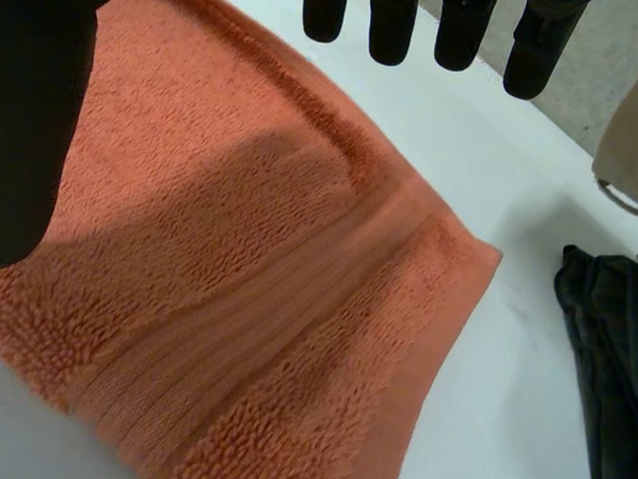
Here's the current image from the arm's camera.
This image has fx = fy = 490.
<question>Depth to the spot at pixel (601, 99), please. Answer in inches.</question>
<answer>~21.1 in</answer>
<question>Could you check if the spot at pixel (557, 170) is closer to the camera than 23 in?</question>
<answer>yes</answer>
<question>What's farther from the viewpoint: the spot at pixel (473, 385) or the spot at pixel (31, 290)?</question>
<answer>the spot at pixel (473, 385)</answer>
